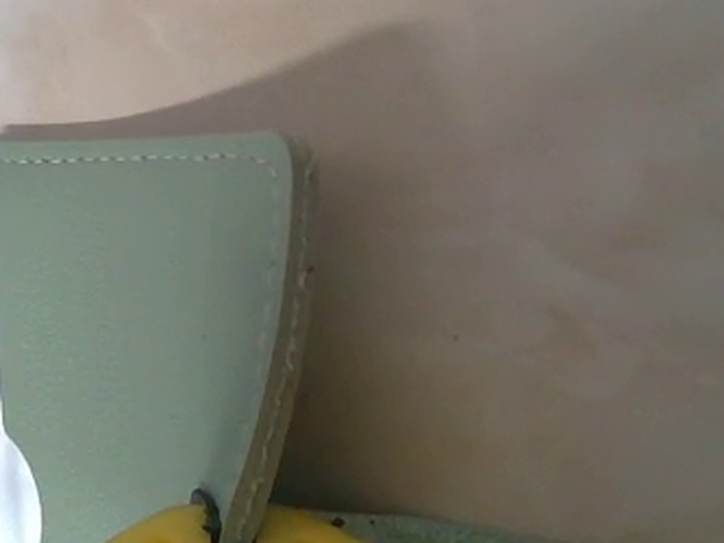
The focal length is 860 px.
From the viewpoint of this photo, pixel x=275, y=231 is 4 inches away.
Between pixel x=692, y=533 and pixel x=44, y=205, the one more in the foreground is pixel x=692, y=533.
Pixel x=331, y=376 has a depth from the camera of 4 inches.
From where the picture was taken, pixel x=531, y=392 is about 4 inches away.
